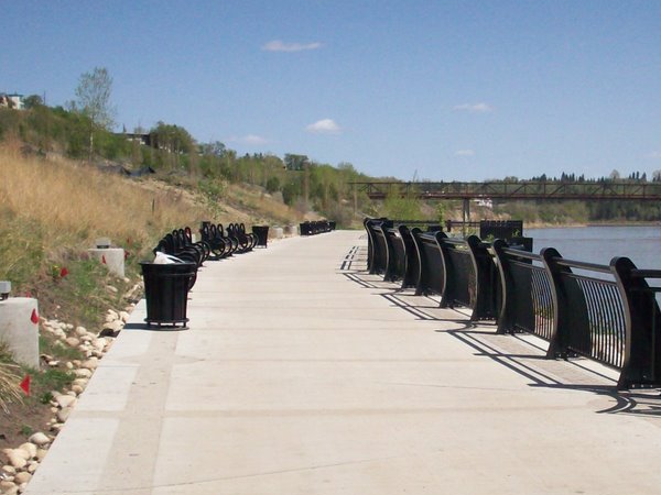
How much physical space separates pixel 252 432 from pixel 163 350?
4540 mm

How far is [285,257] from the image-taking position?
3563 centimetres

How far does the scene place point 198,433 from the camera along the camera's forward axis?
329 inches

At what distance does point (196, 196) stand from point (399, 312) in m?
57.9

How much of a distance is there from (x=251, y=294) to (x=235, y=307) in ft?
8.93

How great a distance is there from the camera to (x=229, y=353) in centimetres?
1260

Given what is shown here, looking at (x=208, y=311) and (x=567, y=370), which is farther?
(x=208, y=311)

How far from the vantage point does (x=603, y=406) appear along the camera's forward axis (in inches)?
365

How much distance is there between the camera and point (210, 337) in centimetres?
1404

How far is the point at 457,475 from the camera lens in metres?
7.06

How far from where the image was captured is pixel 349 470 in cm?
724

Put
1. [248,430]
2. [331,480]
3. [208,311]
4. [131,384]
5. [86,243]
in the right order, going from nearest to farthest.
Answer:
1. [331,480]
2. [248,430]
3. [131,384]
4. [208,311]
5. [86,243]

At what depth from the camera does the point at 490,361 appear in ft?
39.4

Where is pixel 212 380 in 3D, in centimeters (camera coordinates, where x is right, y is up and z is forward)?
(-114, -129, 1078)

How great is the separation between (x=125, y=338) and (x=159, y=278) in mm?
1026

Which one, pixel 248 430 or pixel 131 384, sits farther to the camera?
pixel 131 384

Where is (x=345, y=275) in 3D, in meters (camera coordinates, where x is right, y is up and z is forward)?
(0.37, -0.69, 27.17)

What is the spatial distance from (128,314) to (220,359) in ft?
16.1

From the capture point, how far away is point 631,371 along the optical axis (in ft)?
32.4

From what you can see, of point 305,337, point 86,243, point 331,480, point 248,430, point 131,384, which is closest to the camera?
point 331,480

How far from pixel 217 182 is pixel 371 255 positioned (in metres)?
33.9

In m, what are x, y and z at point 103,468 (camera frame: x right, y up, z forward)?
(-1.49, -1.45, 7.34)

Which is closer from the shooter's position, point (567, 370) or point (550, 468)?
point (550, 468)
